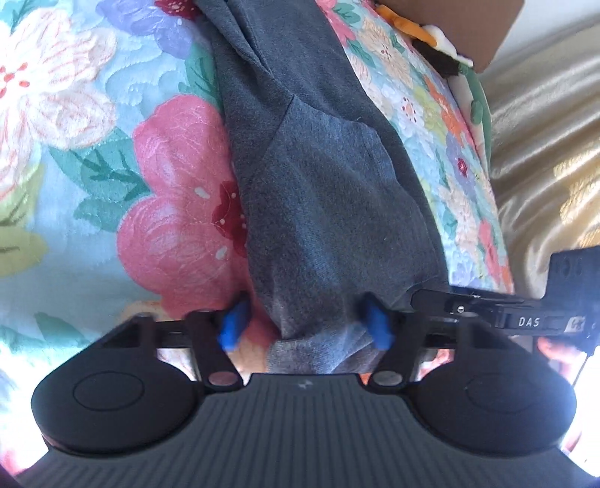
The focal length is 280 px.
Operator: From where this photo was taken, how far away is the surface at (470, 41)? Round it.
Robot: 22in
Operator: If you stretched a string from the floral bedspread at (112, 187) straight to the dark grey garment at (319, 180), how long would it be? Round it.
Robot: 5in
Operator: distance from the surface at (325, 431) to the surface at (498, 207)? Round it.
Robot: 42in
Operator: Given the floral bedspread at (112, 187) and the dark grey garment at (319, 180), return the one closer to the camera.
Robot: The floral bedspread
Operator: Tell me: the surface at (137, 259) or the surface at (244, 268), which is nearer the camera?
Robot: The surface at (137, 259)
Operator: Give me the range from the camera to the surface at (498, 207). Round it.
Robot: 33in
